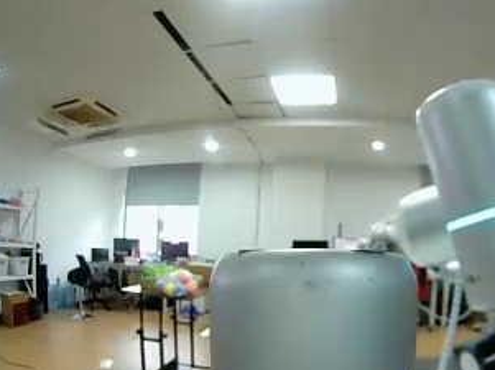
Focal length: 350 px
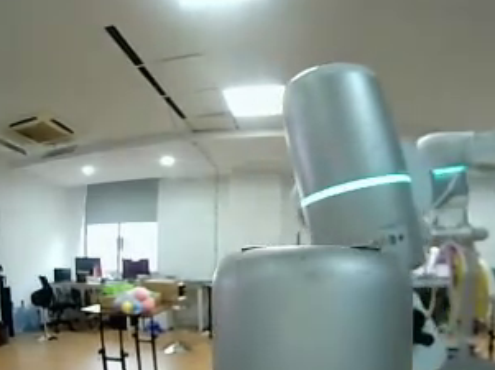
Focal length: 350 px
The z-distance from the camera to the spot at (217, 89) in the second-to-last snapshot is 3.55 metres.
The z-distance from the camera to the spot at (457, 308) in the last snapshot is 1.89 metres.
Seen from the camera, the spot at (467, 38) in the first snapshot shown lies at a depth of 2.10 metres.
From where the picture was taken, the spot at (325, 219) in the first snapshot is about 4.85 metres away.
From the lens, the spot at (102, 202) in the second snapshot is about 5.51 metres away.
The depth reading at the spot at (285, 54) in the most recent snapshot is 2.71 metres.
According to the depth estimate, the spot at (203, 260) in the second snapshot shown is 5.01 metres from the camera.
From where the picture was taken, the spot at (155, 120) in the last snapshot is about 3.94 metres away.
